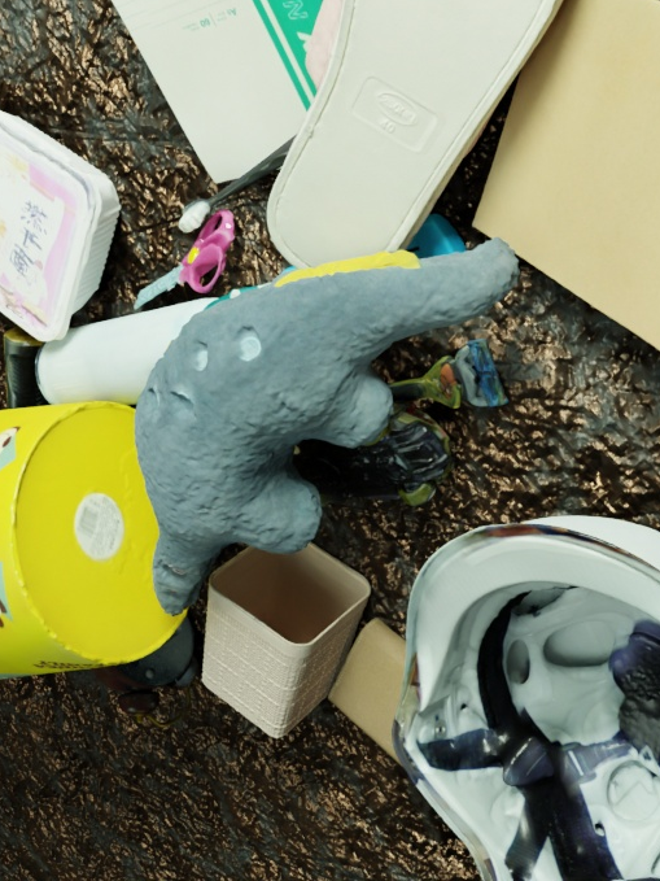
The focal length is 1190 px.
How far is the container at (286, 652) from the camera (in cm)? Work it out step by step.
Edge pixels: (280, 554), (280, 738)
Actual span ≈ 13.3 cm
Span in the image = 738 − 554 = 184 px
Depth = focal length × actual span ÷ span in the image = 1190 × 13.3 ÷ 184 = 86.0 cm
